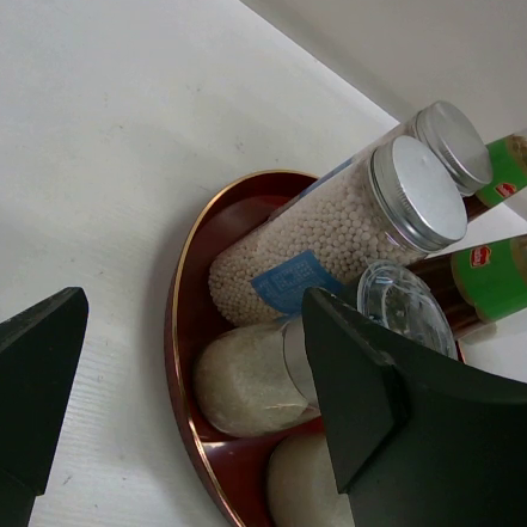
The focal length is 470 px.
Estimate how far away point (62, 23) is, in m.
0.34
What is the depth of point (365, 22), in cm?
54.6
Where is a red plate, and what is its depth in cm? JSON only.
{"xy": [231, 464], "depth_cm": 26.7}
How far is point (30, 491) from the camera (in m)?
0.11
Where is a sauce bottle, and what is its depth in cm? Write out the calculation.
Pixel: (483, 282)
Endpoints: (503, 240), (525, 306)
Size in pixels = sqrt((525 - 503)^2 + (306 - 240)^2) = 70 px
True size: about 3.4 cm
Depth = focal length * true size / size in pixels = 470 * 3.4 / 70 = 22.8 cm
